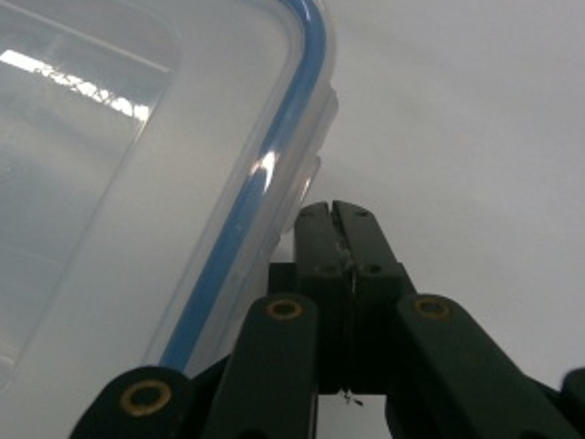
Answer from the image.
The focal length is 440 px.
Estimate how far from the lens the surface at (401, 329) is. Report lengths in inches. Roughly 2.7 inches.
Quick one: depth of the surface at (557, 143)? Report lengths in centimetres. The depth is 18.0 centimetres.
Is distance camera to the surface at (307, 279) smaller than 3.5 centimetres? Nope.
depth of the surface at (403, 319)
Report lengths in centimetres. Maybe 6.9 centimetres.
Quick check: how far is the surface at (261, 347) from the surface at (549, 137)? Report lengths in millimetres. About 171 millimetres, straight-line.
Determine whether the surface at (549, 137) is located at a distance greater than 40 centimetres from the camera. Nope.
